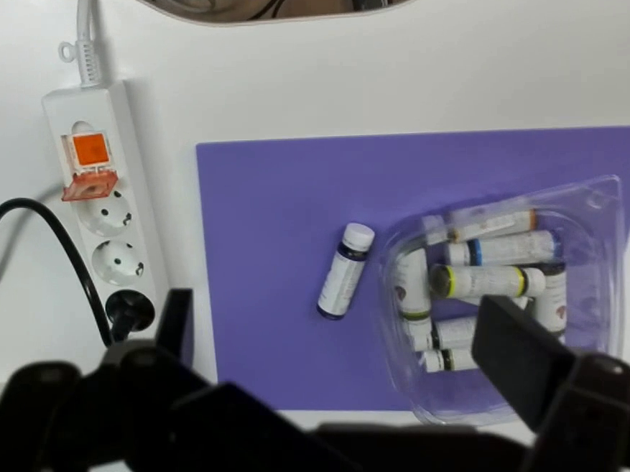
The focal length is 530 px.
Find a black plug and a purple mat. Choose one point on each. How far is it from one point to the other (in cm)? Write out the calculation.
Black plug: pixel (130, 309), depth ≈ 43.0 cm
Purple mat: pixel (272, 205), depth ≈ 42.2 cm
Offset across the image ≈ 14.3 cm
Depth offset = 43.0 − 42.2 = 0.8 cm
Total distance = √(offset across the image² + depth offset²) = √(14.3² + 0.8²) = 14.3 cm
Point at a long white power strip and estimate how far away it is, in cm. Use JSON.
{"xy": [137, 177], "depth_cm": 39.9}
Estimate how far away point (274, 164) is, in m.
0.407
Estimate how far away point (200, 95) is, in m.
0.388
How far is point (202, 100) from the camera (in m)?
0.390
